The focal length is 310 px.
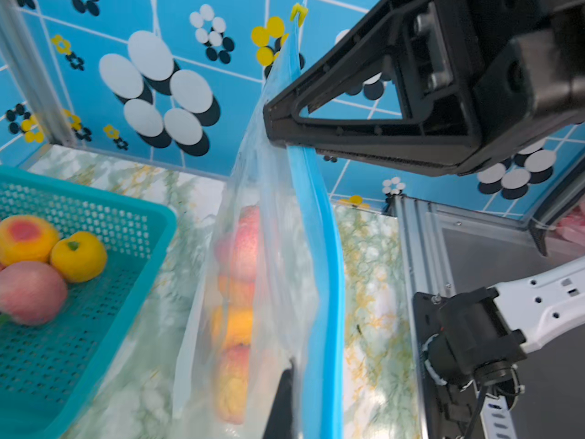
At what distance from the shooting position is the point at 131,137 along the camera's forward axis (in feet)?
2.130

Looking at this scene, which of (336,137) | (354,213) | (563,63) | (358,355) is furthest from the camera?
(354,213)

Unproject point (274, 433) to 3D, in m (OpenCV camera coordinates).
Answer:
(-0.004, 0.045, 0.070)

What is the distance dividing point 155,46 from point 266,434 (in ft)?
1.936

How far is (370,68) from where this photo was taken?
136mm

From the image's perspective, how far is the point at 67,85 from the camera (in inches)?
22.59

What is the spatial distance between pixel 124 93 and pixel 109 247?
28.7 cm

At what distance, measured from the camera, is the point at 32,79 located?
542mm

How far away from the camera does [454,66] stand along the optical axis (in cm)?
10.4

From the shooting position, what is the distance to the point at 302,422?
0.237 feet

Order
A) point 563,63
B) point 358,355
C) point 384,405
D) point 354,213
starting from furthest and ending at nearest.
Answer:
point 354,213 > point 358,355 > point 384,405 > point 563,63

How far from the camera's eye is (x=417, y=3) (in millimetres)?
110

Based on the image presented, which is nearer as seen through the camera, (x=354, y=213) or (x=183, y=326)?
(x=183, y=326)

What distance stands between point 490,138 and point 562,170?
0.648 metres

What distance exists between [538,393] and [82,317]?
649 millimetres

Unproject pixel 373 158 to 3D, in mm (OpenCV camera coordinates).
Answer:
(34, -24, 130)

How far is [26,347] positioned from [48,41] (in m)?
0.463

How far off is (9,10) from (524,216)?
1003 millimetres

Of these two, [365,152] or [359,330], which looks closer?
[365,152]

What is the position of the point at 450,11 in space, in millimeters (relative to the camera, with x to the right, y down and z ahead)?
(55, -68, 106)

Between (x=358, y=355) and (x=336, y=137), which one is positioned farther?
(x=358, y=355)

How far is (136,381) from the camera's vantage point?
15.17 inches

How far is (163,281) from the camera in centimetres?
47.1
